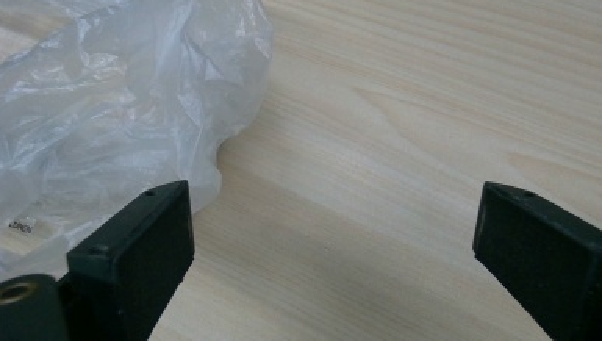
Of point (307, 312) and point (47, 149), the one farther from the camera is point (47, 149).
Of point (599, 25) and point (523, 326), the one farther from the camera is point (599, 25).
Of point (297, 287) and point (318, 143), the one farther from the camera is point (318, 143).
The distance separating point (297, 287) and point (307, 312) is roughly 12 millimetres.
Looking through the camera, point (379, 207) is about 168 millimetres away.
